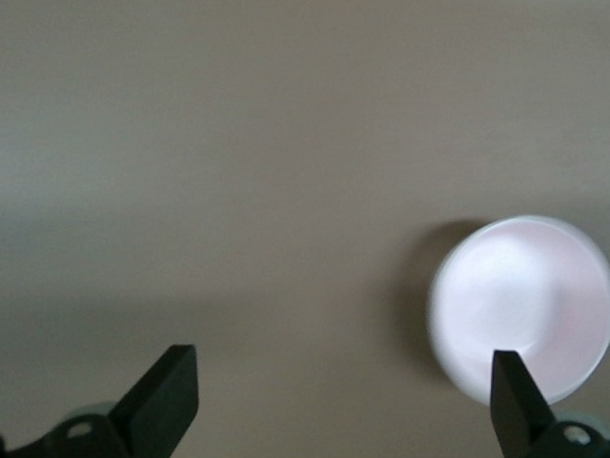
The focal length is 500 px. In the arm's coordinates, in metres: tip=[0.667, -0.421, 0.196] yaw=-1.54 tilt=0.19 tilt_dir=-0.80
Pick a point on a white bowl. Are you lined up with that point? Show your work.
White bowl: pixel (525, 286)
Where the gripper would land: (325, 287)
Error right in the picture ≈ 0.141 m
Error up in the picture ≈ -0.003 m
Picture right, in the arm's axes = (cos(yaw), sin(yaw)) = (cos(-1.54), sin(-1.54)) = (0.031, -1.000)
Picture up, in the arm's axes = (-sin(yaw), cos(yaw)) = (1.000, 0.031)
Move = error right × picture right + error up × picture up = 0.141 × (0.031, -1.000) + (-0.003) × (1.000, 0.031) = (0.001, -0.141) m
New position = tip + move = (0.667, -0.421) + (0.001, -0.141) = (0.668, -0.562) m
Length of the move = √(0.001² + (-0.141)²) = 0.141 m
Lined up (within 0.02 m)? 0.141 ≥ 0.02, so no
